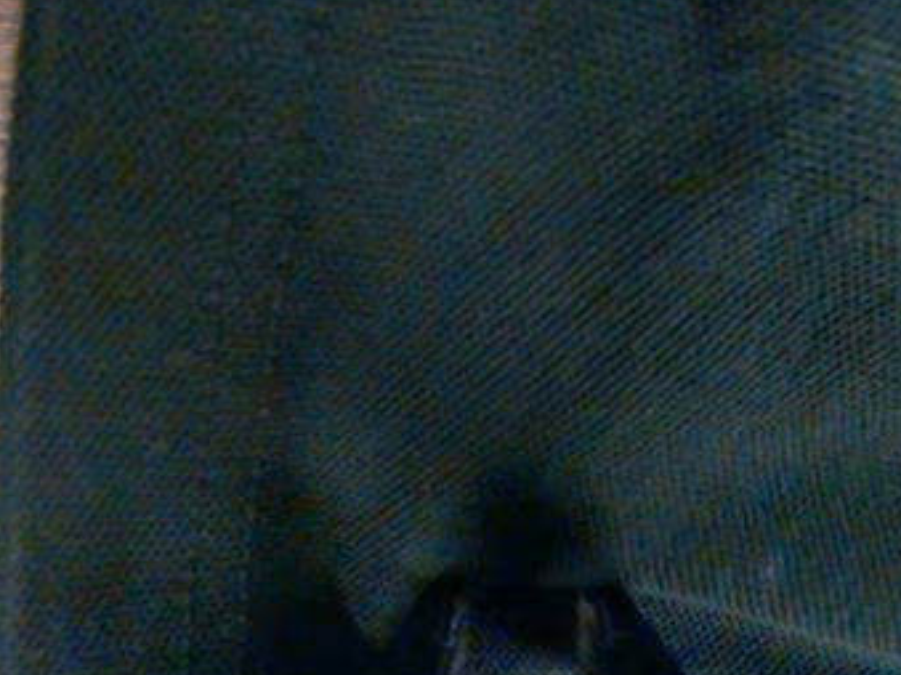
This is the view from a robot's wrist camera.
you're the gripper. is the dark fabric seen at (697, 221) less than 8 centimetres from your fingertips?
Yep
